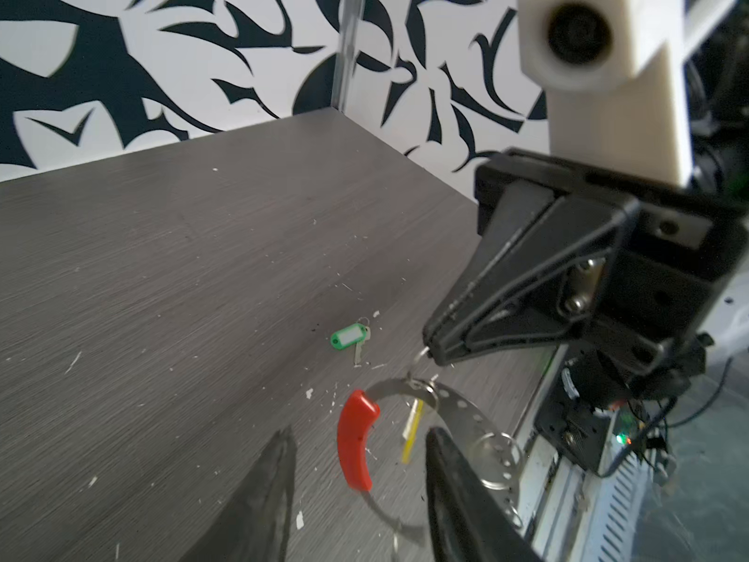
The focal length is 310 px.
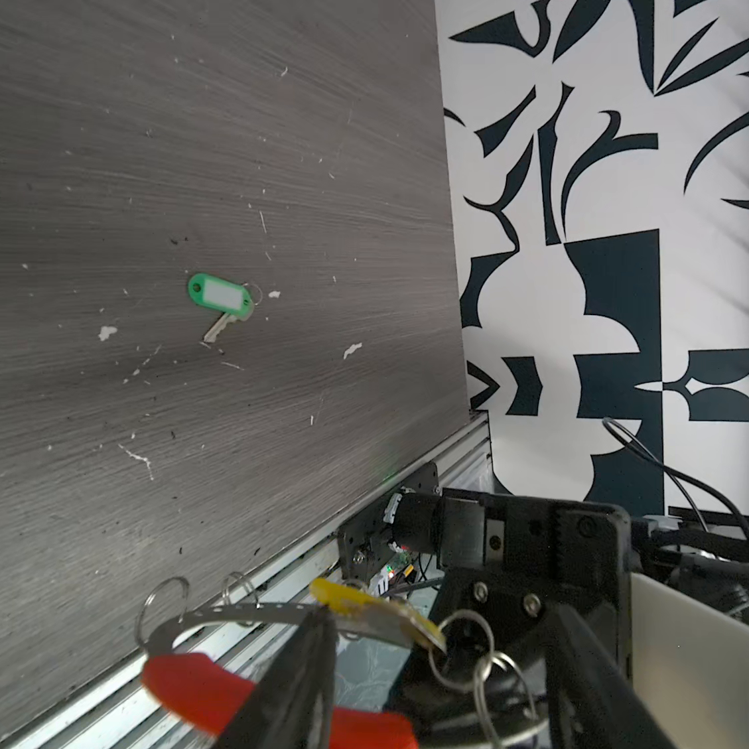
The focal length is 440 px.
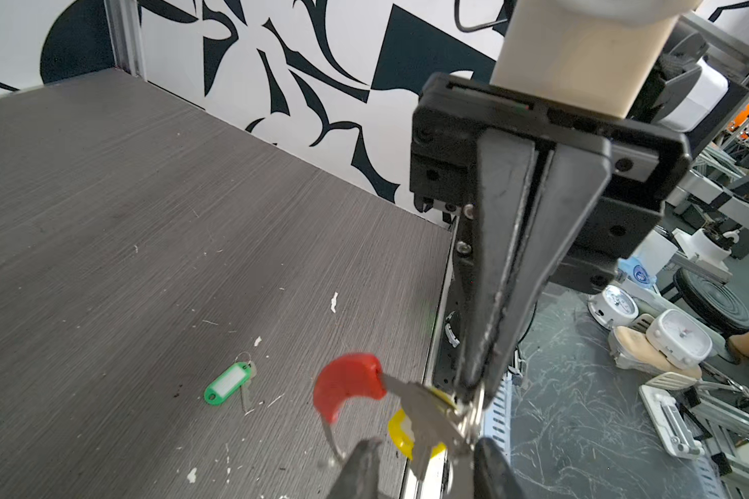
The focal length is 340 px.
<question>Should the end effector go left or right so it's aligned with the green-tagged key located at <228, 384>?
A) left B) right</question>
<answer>A</answer>
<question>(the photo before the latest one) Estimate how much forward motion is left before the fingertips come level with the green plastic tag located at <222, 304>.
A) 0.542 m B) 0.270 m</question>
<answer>B</answer>
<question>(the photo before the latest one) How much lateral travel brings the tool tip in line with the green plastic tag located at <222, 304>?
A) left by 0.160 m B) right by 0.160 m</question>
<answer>A</answer>
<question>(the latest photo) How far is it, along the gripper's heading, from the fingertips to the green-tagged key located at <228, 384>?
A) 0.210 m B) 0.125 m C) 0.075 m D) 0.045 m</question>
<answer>A</answer>
